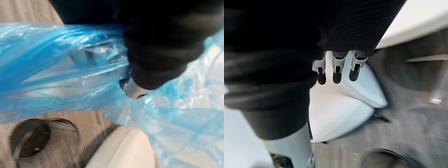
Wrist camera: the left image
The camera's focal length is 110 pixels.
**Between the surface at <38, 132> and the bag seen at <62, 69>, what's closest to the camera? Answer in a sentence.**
I'd say the bag seen at <62, 69>.

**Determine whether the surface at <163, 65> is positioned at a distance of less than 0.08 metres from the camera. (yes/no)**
yes

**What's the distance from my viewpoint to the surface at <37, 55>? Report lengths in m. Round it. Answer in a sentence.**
Its depth is about 0.08 metres.

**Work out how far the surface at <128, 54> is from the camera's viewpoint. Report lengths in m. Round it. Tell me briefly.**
0.07 metres, roughly.

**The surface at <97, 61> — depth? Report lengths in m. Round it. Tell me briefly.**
Roughly 0.09 metres from the viewpoint.

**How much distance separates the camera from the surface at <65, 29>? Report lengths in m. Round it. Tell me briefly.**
Depth: 0.07 metres.

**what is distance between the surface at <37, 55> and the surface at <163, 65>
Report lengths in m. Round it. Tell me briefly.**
Just about 0.09 metres.

